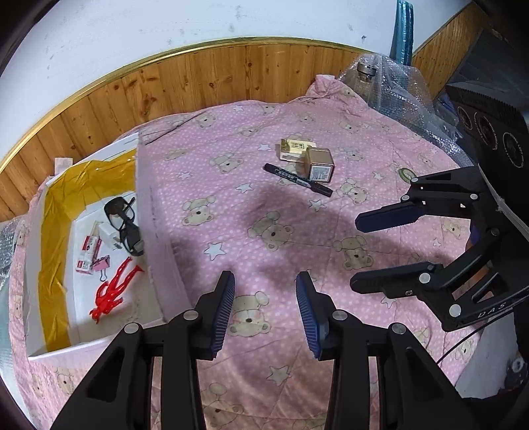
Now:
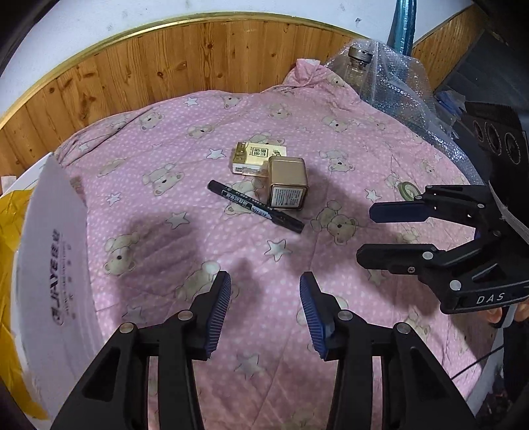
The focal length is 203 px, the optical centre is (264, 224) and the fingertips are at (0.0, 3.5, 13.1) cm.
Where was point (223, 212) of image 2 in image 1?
[277, 183]
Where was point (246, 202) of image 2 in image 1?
[293, 176]
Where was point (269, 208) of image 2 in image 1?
[309, 180]
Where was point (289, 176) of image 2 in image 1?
[322, 159]
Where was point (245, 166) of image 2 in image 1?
[289, 154]
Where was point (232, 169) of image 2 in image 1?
[280, 156]
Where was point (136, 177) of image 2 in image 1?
[203, 160]
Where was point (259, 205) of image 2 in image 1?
[302, 179]
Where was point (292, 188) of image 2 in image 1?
[324, 166]
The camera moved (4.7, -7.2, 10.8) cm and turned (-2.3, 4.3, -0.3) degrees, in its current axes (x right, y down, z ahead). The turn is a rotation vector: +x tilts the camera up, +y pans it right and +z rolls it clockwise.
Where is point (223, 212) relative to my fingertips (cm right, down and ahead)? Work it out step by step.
Same point in image 1: (277, 183)
Lens distortion: small
Without the rotation = (277, 183) rotated by (2.3, -4.3, 0.3) degrees = (262, 175)
Parallax in x = 262 - 223 = 39 px
Pixels from centre = 262 - 264 = -2 px
Depth = (focal length * move right - pixels from centre * move ahead) / parallax = (203 * 4.7 - (-2) * 10.8) / 39 = (954.1 - (-21.6)) / 39 = 975.7 / 39 = 25.0 cm
Right of the camera = (x - centre x) * depth / focal length = (223 - 264) * 25.0 / 203 = -5.0 cm
Down from the camera = (y - centre y) * depth / focal length = (212 - 224) * 25.0 / 203 = -1.5 cm
From the fingertips = (right, down, depth) - fingertips = (-5.0, -1.5, 25.0) - (0.0, 3.5, 13.1) = (-5.0, -5.0, 11.9) cm
Would closing now pinch that exact spot? no
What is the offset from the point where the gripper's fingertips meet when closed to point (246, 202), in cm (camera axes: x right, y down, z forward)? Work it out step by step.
Same point in image 1: (293, 176)
Lens distortion: small
Without the rotation = (293, 176) rotated by (2.3, -4.3, 0.3) degrees = (278, 168)
Parallax in y = 168 - 202 = -34 px
Pixels from centre = 168 - 224 = -56 px
Depth = (focal length * move down - pixels from centre * move ahead) / parallax = (203 * (-7.2) - (-56) * 10.8) / (-34) = (-1461.6 - (-604.8)) / (-34) = -856.8 / (-34) = 25.2 cm
Right of the camera = (x - centre x) * depth / focal length = (246 - 264) * 25.2 / 203 = -2.2 cm
Down from the camera = (y - centre y) * depth / focal length = (202 - 224) * 25.2 / 203 = -2.7 cm
From the fingertips = (right, down, depth) - fingertips = (-2.2, -2.7, 25.2) - (0.0, 3.5, 13.1) = (-2.2, -6.2, 12.1) cm
Would closing now pinch that exact spot? no
